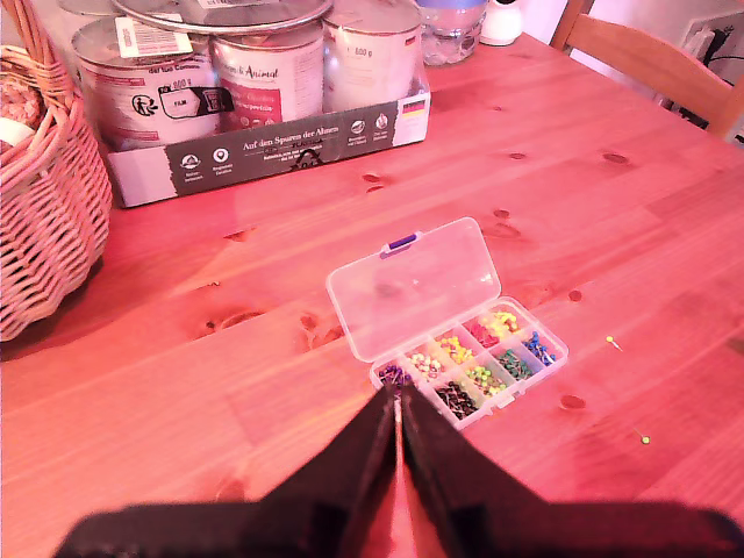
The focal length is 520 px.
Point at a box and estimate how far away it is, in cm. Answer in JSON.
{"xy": [422, 291], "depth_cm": 40.8}
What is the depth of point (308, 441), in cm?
31.3
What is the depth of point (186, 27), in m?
0.417
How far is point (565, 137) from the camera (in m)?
0.590
